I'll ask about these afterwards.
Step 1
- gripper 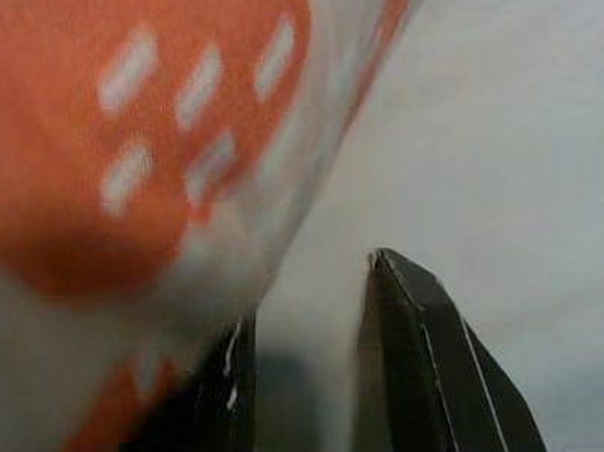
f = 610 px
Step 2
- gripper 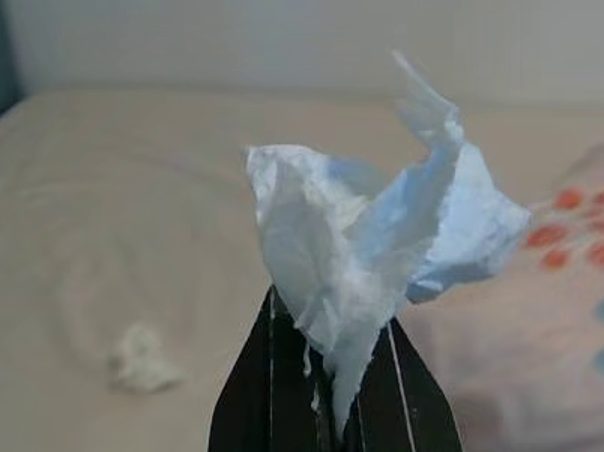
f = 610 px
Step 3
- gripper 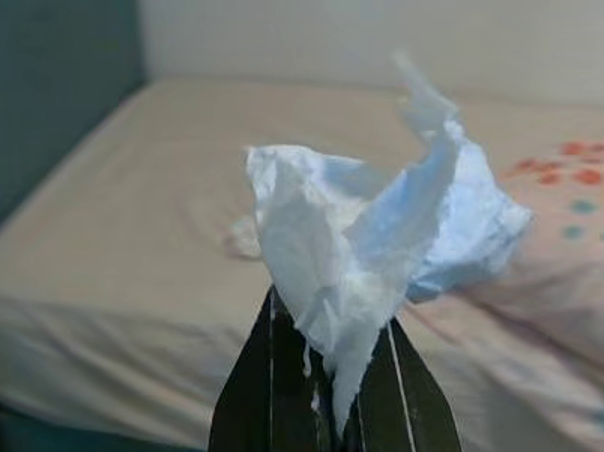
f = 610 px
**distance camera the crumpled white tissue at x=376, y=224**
approximately 8.5 cm

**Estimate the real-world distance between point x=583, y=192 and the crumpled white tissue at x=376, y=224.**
approximately 72.5 cm

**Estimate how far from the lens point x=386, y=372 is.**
approximately 7.7 cm

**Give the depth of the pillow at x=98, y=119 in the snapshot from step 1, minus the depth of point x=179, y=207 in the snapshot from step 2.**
-77.9 cm

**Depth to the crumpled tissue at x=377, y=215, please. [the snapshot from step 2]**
approximately 8.5 cm

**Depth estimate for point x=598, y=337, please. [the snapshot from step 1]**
approximately 10.9 cm

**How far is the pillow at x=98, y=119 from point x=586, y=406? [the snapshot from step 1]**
approximately 9.5 cm

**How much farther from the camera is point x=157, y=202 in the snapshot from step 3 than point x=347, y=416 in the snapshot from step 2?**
83.6 cm

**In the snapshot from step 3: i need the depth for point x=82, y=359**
approximately 73.0 cm

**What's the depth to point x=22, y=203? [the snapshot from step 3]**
approximately 88.5 cm

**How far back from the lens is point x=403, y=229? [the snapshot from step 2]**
approximately 8.2 cm

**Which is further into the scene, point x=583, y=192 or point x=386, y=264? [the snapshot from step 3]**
point x=583, y=192

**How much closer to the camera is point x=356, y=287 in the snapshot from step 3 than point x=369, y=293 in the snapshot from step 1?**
2.9 cm

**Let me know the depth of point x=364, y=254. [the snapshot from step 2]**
approximately 8.3 cm

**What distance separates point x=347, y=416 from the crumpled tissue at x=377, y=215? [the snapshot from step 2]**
approximately 2.6 cm

